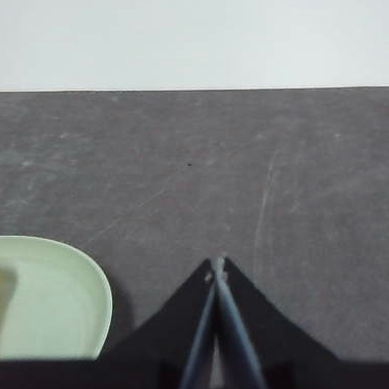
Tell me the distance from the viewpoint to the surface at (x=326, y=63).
Approximately 0.744 metres.
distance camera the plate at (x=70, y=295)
Around 0.337 metres.
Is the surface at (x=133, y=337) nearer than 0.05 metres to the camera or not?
no
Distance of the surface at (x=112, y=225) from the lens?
I'd say 0.430 metres.
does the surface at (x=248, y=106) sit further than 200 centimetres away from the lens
no
